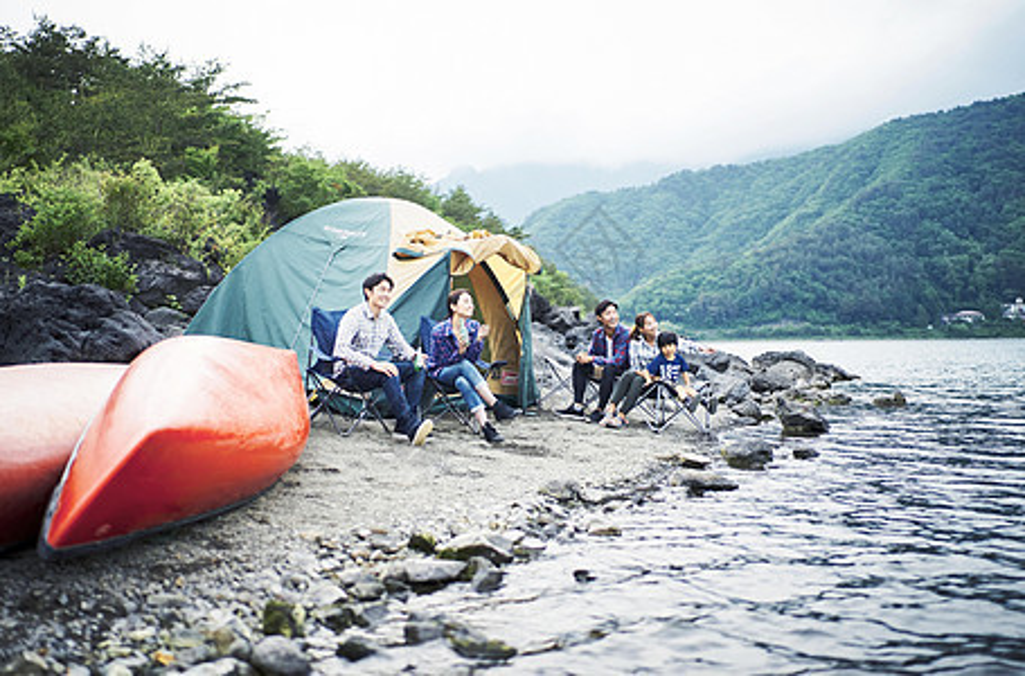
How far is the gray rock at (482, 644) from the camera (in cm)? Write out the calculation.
Edges: (448, 637), (514, 656)
Physical size ≈ 27.6 cm
Size in the image = √((514 − 448)² + (656 − 637)²) = 69 px
Focal length ≈ 680 px
Depth = focal length × physical size / size in the image = 680 × 27.6 / 69 = 272.0 cm
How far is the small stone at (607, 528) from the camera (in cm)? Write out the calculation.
Edges: (588, 529), (622, 529)
Physical size ≈ 21.3 cm
Size in the image = 622 − 588 = 34 px
Depth = focal length × physical size / size in the image = 680 × 21.3 / 34 = 426.0 cm
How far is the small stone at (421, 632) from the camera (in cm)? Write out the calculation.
Edges: (403, 632), (444, 632)
Physical size ≈ 16.8 cm
Size in the image = 444 − 403 = 41 px
Depth = focal length × physical size / size in the image = 680 × 16.8 / 41 = 278.6 cm
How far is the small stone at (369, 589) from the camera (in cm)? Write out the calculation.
Edges: (348, 590), (386, 590)
Physical size ≈ 17.8 cm
Size in the image = 386 − 348 = 38 px
Depth = focal length × physical size / size in the image = 680 × 17.8 / 38 = 318.5 cm
